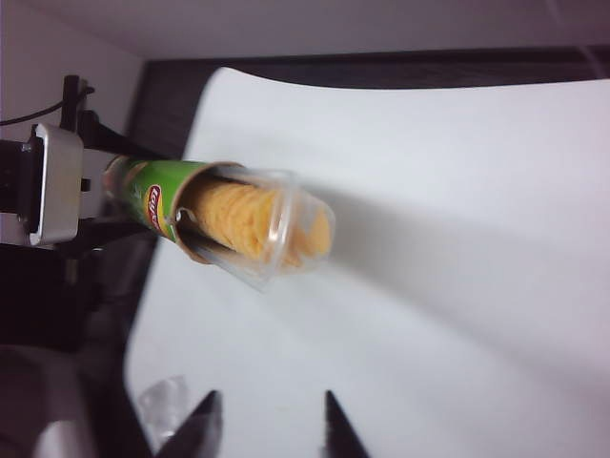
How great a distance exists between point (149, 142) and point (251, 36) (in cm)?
138.7

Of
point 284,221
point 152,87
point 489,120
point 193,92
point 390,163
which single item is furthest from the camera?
point 152,87

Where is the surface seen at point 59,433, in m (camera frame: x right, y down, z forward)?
(-0.328, 0.269, 0.567)

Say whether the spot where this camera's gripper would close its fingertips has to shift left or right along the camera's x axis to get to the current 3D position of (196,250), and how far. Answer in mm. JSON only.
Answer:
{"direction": "left", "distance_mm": 65}

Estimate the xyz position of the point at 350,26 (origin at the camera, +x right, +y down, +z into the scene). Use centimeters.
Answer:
(10.8, -54.7, 118.3)

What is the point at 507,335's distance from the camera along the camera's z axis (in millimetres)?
229

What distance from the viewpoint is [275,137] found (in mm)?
451

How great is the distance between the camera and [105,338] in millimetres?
2653

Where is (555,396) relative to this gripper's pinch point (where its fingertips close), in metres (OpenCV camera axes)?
(0.124, 0.042, 0.110)

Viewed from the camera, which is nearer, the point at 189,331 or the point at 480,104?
the point at 480,104

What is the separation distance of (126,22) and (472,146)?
2.202 meters

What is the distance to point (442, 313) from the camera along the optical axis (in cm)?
26.0

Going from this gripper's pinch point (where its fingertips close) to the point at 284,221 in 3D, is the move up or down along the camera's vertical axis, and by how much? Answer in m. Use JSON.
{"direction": "up", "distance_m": 0.040}

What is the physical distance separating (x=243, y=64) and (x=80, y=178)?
1.885 m

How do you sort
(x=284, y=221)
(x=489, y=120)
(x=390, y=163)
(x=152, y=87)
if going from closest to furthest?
(x=284, y=221), (x=489, y=120), (x=390, y=163), (x=152, y=87)

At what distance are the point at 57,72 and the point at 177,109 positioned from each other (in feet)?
2.434

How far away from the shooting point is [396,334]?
0.282 metres

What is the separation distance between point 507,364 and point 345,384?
118mm

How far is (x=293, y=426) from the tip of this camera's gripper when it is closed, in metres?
0.266

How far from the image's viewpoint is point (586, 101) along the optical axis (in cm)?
22.3

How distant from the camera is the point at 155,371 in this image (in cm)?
54.8

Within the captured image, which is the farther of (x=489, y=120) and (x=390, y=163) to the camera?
(x=390, y=163)

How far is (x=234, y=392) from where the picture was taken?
1.330ft

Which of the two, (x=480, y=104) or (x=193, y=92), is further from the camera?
(x=193, y=92)

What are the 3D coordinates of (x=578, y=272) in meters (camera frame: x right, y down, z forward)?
(0.129, 0.022, 0.210)

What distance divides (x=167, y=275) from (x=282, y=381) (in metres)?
0.293

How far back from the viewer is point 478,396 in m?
0.233
